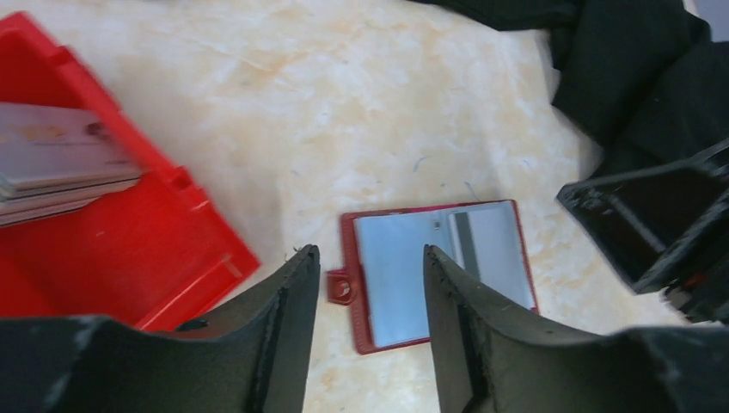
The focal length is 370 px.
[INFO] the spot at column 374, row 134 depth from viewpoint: 0.313 m
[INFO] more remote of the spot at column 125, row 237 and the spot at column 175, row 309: the spot at column 125, row 237
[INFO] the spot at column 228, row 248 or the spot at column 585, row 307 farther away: the spot at column 585, row 307
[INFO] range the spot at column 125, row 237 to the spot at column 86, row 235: 0.023 m
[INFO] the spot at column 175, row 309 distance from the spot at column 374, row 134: 0.194 m
